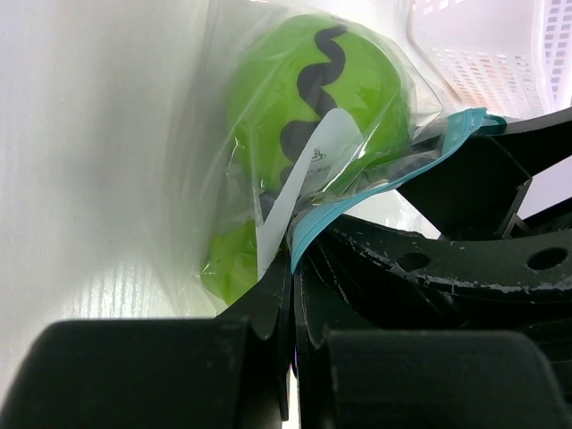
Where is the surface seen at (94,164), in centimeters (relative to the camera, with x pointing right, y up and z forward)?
(-7.5, 1.9, 13.3)

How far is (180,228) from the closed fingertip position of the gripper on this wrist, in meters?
0.06

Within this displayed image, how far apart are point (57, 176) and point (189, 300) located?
0.08 m

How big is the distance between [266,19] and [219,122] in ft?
0.21

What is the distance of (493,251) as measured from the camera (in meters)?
0.09

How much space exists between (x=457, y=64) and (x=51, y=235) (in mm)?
331

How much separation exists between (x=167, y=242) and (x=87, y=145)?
5.3 centimetres

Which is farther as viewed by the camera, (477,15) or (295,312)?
(477,15)

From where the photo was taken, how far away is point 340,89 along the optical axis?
12.3cm

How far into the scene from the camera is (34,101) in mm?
116

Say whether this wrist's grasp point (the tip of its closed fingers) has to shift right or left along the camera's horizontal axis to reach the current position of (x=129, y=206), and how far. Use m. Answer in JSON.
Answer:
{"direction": "left", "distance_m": 0.068}

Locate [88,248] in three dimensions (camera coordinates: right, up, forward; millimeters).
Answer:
(-79, -13, 136)

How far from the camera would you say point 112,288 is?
0.474 ft

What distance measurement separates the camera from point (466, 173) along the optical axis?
168 millimetres

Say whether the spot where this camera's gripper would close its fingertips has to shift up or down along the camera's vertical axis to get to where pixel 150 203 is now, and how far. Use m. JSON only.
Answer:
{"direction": "up", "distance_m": 0.024}

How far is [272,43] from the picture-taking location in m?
0.14

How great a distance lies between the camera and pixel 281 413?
7.8 cm

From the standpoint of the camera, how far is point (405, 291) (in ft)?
0.33

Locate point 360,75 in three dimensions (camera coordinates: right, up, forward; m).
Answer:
(0.025, 0.050, 0.125)

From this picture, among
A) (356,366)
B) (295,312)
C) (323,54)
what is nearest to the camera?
(356,366)

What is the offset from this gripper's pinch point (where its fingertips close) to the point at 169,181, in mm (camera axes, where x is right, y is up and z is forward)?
(-56, 34, 8)

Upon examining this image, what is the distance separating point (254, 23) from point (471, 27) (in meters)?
0.18

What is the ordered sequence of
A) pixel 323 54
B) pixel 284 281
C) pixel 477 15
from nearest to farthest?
pixel 284 281 < pixel 323 54 < pixel 477 15

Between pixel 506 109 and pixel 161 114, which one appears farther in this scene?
pixel 506 109

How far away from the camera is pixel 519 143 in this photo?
151mm

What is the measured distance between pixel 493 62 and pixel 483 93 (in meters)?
0.09

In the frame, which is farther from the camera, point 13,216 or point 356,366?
point 13,216
